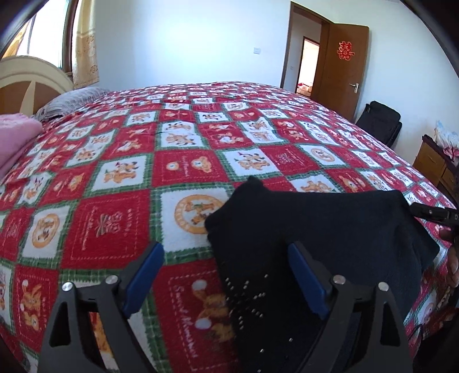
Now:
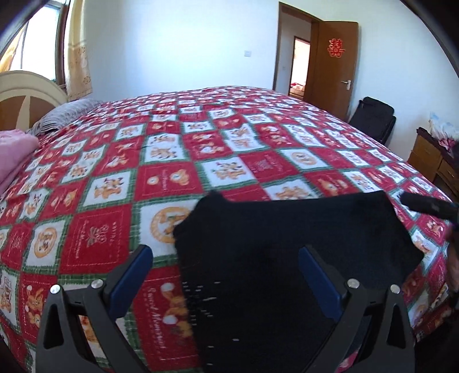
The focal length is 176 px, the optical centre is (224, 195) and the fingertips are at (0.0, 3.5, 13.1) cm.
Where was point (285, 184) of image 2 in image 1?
[309, 178]
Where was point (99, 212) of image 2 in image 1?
[111, 198]
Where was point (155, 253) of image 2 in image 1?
[181, 245]
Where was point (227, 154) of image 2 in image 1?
[247, 145]
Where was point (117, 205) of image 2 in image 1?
[132, 190]
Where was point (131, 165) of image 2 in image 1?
[146, 150]
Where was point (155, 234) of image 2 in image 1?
[181, 224]
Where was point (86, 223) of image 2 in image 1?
[94, 209]
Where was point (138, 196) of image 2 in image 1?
[156, 182]
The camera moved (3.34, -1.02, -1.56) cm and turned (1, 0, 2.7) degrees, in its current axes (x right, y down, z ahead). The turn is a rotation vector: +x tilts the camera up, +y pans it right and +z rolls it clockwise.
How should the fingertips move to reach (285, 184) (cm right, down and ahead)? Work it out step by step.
In image 1: (309, 178)
Lens distortion: too large to triangulate
Depth by eye: about 26.4 cm
Right of the camera: about 9.6 cm
Down from the camera: about -1.7 cm
Offset = (right, down, depth) - fingertips = (9.6, -1.7, 26.4) - (0.0, 3.5, 13.1) = (9.6, -5.2, 13.3) cm
Would closing now pinch that exact spot? no
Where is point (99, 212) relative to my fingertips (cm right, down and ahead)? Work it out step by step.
In image 1: (111, 198)
Lens distortion: too large to triangulate
Depth by eye: about 18.7 cm
Right of the camera: about -16.2 cm
Down from the camera: about 2.2 cm
Offset = (right, down, depth) - fingertips = (-16.2, 2.2, 18.7) - (0.0, 3.5, 13.1) = (-16.2, -1.3, 5.6) cm
Would closing now pinch that exact spot? no
